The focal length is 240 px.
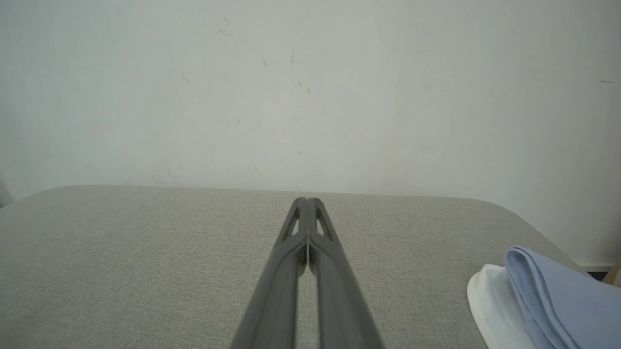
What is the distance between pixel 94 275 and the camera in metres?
0.278

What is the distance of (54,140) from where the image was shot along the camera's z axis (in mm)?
700

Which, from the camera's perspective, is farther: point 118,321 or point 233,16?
point 233,16

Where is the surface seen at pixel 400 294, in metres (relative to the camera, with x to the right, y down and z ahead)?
(0.097, 0.130, 0.252)

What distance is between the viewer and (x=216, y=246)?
32.1cm

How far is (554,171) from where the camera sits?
1.844ft

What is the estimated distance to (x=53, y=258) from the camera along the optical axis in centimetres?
30.3

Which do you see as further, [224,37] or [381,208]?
[224,37]

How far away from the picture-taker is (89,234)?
35.3cm

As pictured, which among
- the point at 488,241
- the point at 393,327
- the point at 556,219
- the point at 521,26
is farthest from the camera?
the point at 556,219

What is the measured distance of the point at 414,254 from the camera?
1.002 ft

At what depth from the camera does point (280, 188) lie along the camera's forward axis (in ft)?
2.219

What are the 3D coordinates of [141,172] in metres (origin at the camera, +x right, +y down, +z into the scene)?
(-0.507, -0.003, 0.711)

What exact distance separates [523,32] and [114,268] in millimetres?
796

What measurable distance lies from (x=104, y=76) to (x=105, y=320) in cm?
62.1

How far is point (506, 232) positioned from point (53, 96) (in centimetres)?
109.6

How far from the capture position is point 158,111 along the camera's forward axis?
2.012 feet

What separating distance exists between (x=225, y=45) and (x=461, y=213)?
1.908ft

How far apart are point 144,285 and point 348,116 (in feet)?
1.603

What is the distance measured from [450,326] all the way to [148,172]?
0.802 metres

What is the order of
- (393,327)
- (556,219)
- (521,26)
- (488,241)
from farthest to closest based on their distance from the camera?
1. (556,219)
2. (521,26)
3. (488,241)
4. (393,327)

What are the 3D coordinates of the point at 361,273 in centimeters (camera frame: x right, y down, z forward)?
(6.1, 11.7, 27.8)
